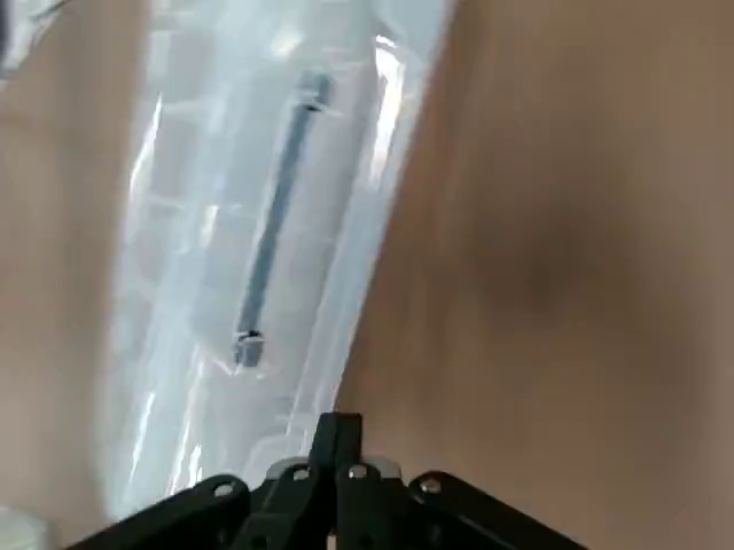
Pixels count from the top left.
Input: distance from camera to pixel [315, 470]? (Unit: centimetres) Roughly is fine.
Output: Pixel [315, 470] sits about 11 centimetres away.
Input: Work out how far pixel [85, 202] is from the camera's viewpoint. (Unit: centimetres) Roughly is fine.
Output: It's 57 centimetres away.
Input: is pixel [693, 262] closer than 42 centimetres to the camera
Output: Yes
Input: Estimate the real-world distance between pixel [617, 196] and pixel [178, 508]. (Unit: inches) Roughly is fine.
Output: It's about 8 inches.
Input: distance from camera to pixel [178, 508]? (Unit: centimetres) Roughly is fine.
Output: The depth is 10 centimetres.
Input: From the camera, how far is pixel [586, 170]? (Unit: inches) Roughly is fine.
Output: Depth: 8 inches.
